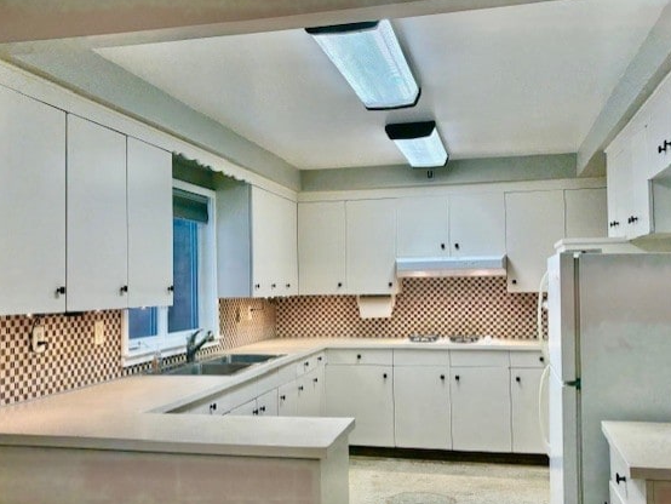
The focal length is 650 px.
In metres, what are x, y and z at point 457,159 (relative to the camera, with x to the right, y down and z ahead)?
(1.02, -0.78, 5.47)

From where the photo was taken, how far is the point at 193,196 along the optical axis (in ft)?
15.0

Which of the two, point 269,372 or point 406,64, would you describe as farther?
point 269,372

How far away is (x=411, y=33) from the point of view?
2625 millimetres

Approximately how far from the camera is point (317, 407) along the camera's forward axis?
16.5 feet

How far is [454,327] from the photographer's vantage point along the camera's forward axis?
225 inches

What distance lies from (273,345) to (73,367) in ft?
7.33

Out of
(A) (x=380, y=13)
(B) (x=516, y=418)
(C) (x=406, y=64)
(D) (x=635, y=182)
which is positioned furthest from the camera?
(B) (x=516, y=418)

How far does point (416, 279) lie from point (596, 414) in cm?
317

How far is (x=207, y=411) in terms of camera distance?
313 cm

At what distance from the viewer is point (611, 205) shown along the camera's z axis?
413 cm

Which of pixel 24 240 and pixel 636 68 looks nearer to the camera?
pixel 24 240

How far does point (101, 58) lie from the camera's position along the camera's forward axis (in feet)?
9.17

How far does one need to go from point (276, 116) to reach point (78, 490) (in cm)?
244

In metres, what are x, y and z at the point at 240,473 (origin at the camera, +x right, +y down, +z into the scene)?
(-0.31, 0.71, 2.08)

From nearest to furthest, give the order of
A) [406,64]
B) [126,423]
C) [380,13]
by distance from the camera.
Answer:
[380,13] < [126,423] < [406,64]

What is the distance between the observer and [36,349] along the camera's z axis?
113 inches

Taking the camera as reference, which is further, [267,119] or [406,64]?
[267,119]

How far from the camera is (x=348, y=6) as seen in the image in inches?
73.4

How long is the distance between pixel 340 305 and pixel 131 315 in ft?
8.27

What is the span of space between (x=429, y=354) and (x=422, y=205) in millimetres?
1279

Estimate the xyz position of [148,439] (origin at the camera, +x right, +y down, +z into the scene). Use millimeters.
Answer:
(-620, 620, 2127)

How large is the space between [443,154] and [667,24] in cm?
255
